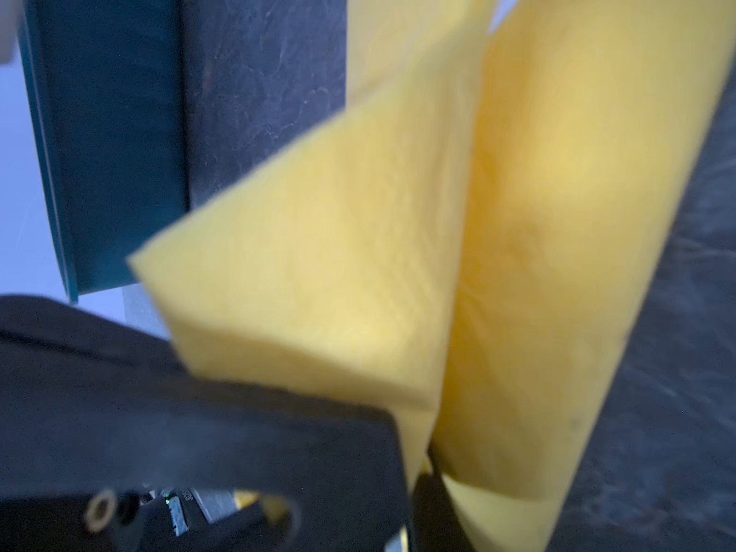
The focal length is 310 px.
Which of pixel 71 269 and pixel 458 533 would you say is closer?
pixel 458 533

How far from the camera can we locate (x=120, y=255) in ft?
0.687

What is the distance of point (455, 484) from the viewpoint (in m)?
0.086

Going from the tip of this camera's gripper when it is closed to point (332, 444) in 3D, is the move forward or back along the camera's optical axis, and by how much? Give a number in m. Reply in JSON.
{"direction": "back", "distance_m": 0.053}

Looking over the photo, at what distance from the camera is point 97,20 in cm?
16.8

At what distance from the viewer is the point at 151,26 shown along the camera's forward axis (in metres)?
0.185

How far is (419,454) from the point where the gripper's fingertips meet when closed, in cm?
4.2

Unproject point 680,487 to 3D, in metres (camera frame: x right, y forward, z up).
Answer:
(0.060, 0.056, -0.038)

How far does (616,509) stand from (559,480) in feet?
0.037

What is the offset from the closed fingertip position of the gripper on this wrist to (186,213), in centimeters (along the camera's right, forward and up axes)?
(-13.6, 13.7, 8.9)

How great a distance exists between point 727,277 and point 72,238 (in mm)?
266

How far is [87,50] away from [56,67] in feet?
0.054

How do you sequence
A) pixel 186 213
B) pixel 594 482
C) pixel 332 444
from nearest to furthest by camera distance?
1. pixel 332 444
2. pixel 594 482
3. pixel 186 213

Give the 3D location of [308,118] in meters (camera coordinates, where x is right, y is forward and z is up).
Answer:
(-0.022, 0.122, 0.058)

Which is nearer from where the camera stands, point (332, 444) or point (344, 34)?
point (332, 444)

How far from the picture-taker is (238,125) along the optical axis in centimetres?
16.5

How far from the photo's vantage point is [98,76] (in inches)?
6.89

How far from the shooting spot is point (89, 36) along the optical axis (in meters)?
0.168

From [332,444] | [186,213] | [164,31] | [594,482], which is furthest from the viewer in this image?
[186,213]

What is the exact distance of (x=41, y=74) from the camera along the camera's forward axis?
0.525 ft

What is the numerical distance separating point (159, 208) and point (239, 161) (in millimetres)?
86

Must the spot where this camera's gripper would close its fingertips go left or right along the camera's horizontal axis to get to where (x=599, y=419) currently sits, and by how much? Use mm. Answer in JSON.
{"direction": "right", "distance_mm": 43}

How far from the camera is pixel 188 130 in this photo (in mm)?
216

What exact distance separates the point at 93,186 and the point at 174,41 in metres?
0.095

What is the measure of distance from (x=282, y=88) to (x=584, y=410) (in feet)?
0.483

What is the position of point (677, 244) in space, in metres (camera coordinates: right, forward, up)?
(0.056, 0.051, 0.005)

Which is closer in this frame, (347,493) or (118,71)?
(347,493)
